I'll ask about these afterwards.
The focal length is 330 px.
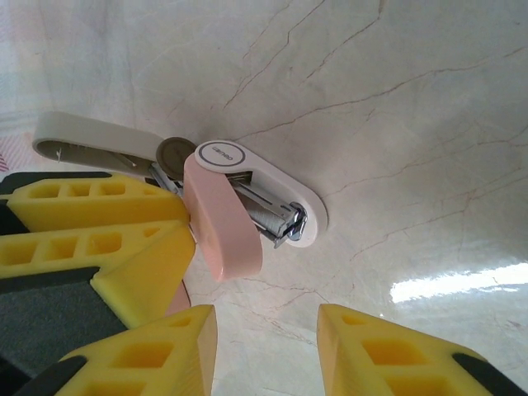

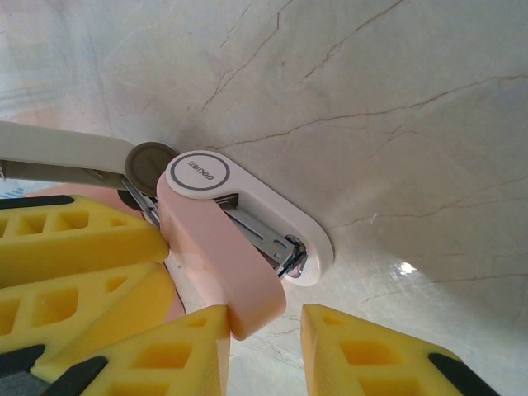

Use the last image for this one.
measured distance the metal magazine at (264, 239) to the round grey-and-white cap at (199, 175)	3.3 cm
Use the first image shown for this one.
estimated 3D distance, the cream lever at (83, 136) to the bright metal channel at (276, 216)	9.8 cm
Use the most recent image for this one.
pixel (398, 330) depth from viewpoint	10.3 cm
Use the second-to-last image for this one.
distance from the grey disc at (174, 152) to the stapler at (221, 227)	7.5 cm
